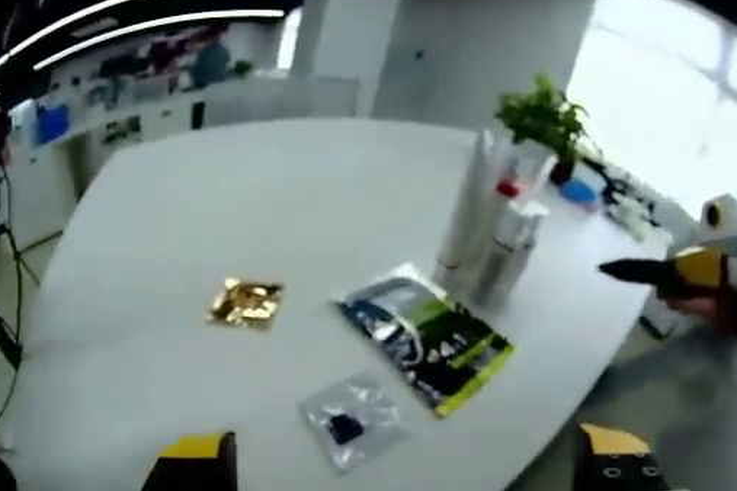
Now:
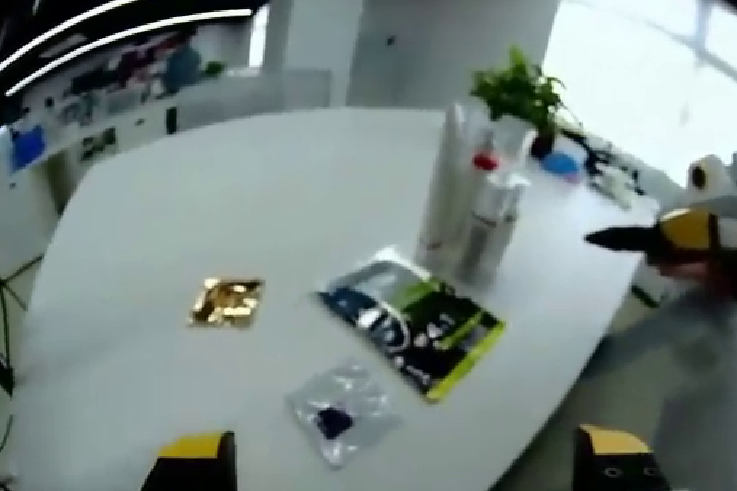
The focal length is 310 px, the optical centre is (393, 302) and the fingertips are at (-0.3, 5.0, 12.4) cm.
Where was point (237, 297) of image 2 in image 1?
[257, 299]
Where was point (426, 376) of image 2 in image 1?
[436, 392]
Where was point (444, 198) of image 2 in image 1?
[465, 222]
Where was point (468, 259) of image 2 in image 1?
[484, 282]
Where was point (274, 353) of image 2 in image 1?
[289, 358]
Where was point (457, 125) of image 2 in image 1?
[485, 153]
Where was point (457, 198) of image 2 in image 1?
[478, 222]
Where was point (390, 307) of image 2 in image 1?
[406, 322]
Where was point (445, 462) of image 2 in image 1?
[448, 475]
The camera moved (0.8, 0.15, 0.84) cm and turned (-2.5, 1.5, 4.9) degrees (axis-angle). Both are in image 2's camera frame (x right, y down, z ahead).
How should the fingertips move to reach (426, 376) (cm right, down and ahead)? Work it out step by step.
Match in image 1: (436, 392)
Lens distortion: small
With the camera's turn undone = (436, 392) rotated by (2.5, -1.5, -4.9) degrees = (434, 374)
Parallax in x = 434 − 426 = 8 px, too small to triangulate
Estimated depth ≈ 23.7 cm
Right of the camera ≈ 2.6 cm
Down from the camera ≈ 5.9 cm
From the fingertips = (right, down, depth) − fingertips = (2.6, 5.9, 23.7) − (-0.3, 5.0, 12.4) = (2.9, 0.9, 11.3) cm
Between the fingers? no
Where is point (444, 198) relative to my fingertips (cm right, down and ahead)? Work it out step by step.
Match in image 1: (465, 222)
Lens distortion: small
With the camera's turn undone = (465, 222) rotated by (2.5, -1.5, -4.9) degrees = (450, 202)
Parallax in x = 450 − 444 = 6 px, too small to triangulate
Estimated depth ≈ 27.9 cm
Right of the camera ≈ 4.8 cm
Down from the camera ≈ -9.9 cm
From the fingertips = (right, down, depth) − fingertips = (4.8, -9.9, 27.9) − (-0.3, 5.0, 12.4) = (5.1, -14.9, 15.5) cm
Between the fingers? no
